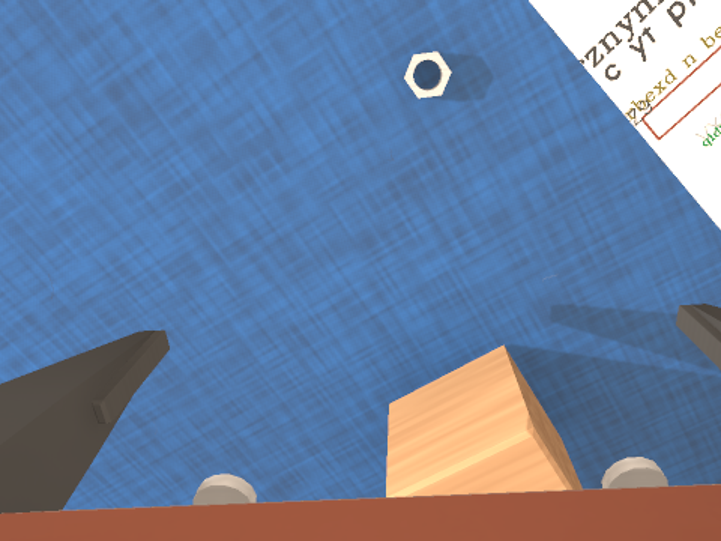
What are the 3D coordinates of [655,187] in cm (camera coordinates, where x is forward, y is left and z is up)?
(13.2, -7.7, 2.2)

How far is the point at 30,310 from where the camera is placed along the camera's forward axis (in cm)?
15.8

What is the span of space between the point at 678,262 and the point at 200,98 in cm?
13.3

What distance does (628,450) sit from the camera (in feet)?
0.53

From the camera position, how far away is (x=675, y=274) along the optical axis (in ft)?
0.46

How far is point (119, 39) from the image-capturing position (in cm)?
12.9

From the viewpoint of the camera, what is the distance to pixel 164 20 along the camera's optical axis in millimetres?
127

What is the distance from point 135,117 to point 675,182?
13.8cm

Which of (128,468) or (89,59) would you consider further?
(128,468)

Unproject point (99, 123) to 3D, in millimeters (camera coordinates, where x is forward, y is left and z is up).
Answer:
(137, 65, 37)

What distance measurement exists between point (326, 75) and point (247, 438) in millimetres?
112

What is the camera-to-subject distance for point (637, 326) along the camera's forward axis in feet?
0.48

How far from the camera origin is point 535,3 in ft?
0.39

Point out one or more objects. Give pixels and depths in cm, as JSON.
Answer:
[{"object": "nut", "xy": [443, 74], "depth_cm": 12.1}, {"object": "cube", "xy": [475, 436], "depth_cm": 12.5}]

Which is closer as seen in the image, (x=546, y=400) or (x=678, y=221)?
(x=678, y=221)

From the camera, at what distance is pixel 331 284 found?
0.487ft

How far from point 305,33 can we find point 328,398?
0.336 ft

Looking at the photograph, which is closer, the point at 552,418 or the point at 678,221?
the point at 678,221
